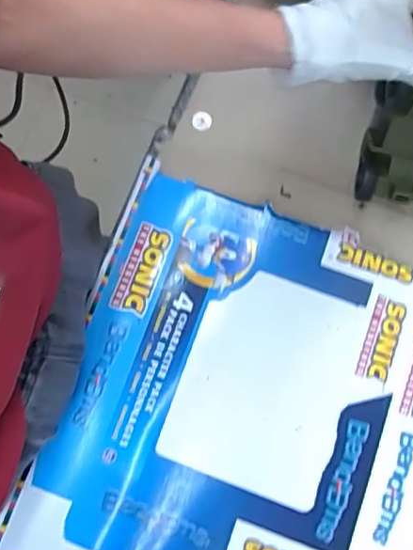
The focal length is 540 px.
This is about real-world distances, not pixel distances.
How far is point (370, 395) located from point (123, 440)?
235mm

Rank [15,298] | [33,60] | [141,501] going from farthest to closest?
[141,501], [33,60], [15,298]

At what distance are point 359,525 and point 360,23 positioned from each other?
428 mm

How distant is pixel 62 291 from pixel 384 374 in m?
0.31

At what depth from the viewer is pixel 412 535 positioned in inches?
19.95

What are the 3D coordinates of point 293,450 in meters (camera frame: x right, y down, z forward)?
(0.081, 0.161, 0.517)

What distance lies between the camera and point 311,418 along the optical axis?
0.52m

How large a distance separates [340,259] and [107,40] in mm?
307

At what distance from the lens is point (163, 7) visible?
0.35 m

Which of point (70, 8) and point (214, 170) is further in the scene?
point (214, 170)

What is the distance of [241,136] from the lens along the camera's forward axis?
560 mm

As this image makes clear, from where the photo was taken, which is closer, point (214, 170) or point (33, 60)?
point (33, 60)

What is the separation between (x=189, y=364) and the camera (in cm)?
53.0

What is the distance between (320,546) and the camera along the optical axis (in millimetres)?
506

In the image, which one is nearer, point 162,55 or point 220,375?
point 162,55

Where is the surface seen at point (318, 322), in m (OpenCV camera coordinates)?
(0.109, 0.044, 0.530)

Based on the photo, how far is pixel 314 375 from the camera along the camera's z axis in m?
0.52

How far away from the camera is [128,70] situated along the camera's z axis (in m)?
0.37

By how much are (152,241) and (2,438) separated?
0.787 ft

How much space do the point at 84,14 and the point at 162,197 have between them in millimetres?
230

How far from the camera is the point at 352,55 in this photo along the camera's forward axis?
36.3 centimetres

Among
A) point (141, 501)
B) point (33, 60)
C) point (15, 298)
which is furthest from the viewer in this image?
point (141, 501)

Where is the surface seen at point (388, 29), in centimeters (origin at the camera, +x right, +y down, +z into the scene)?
(12.7, -17.3, 36.2)
